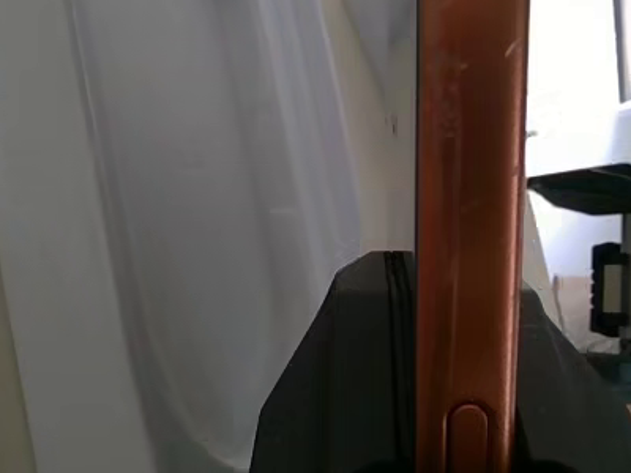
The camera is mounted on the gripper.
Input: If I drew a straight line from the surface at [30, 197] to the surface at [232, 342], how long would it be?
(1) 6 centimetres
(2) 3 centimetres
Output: (1) 6 centimetres
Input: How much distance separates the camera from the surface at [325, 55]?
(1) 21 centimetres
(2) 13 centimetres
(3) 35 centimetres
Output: (1) 21 centimetres
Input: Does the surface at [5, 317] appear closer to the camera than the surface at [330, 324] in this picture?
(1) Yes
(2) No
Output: (2) No
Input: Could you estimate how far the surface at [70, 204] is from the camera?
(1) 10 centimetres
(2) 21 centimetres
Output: (1) 10 centimetres
